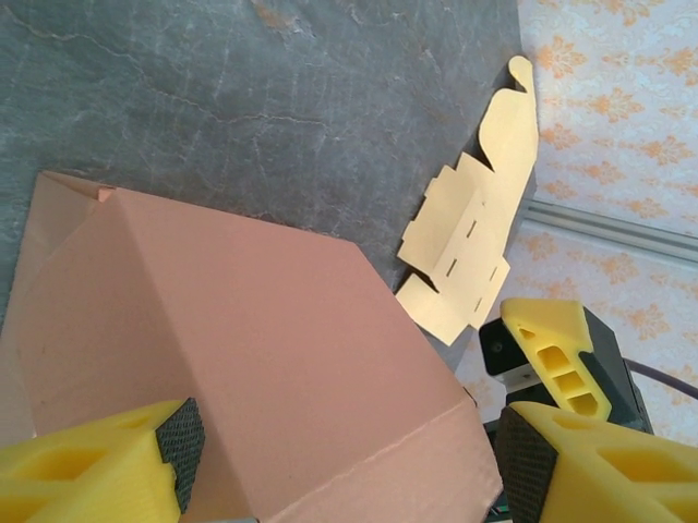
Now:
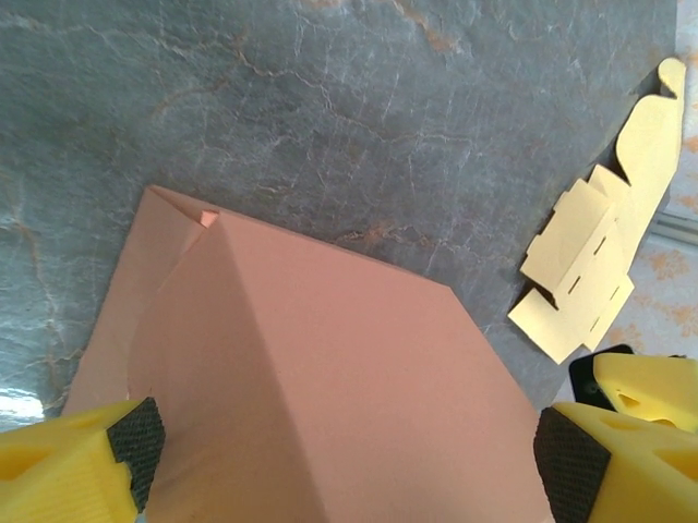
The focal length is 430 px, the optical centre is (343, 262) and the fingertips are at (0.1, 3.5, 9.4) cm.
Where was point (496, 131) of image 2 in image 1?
[352, 115]
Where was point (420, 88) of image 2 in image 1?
[256, 66]
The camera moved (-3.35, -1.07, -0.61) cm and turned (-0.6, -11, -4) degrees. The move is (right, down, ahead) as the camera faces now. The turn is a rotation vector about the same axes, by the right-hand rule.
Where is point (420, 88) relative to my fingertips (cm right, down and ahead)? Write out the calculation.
Match in image 1: (256, 66)
Lens distortion: small
With the camera's turn undone = (256, 66) rotated by (0.6, 11, 4) degrees = (353, 61)
Shift in x = 353 − 420 = -67 px
Pixels from centre = 353 − 343 = 10 px
Depth = (focal length × move right − pixels from centre × move ahead) / shift = (430 × (-3.35) − 10 × (-0.61)) / (-67) = (-1440.5 − (-6.1)) / (-67) = -1434.4 / (-67) = 21.4 cm
Right of the camera = (x − centre x) × depth / focal length = (420 − 343) × 21.4 / 430 = 3.8 cm
Down from the camera = (y − centre y) × depth / focal length = (88 − 262) × 21.4 / 430 = -8.7 cm
From the fingertips = (right, down, depth) − fingertips = (3.8, -8.7, 21.4) − (0.1, 3.5, 9.4) = (3.7, -12.2, 12.0) cm
Between the fingers? no
